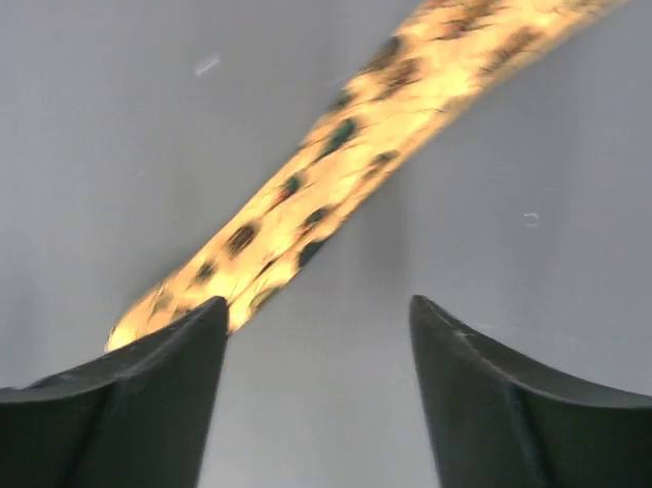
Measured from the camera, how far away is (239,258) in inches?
8.70

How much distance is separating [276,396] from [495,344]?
17.1cm

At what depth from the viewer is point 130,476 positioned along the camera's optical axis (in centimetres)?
7.5

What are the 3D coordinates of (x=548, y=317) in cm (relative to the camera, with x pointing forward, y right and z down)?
(20.7, 11.4, 3.8)

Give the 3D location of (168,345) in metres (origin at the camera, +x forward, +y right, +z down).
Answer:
(0.096, -0.037, 0.024)

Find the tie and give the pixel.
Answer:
[339,172]

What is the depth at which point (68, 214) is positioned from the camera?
24.2 centimetres

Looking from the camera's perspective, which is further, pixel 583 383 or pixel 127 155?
pixel 127 155

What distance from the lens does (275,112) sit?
212 millimetres

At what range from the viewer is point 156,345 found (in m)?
0.096

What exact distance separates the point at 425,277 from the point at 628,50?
0.138 m

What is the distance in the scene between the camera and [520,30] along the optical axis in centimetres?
17.7

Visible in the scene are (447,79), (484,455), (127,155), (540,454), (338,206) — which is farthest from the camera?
(127,155)

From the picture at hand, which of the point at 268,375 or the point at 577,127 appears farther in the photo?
the point at 268,375

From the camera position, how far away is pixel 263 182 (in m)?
0.219

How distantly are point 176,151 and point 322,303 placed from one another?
4.59 inches

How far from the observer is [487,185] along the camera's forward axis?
20.1cm

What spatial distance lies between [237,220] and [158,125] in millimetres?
69
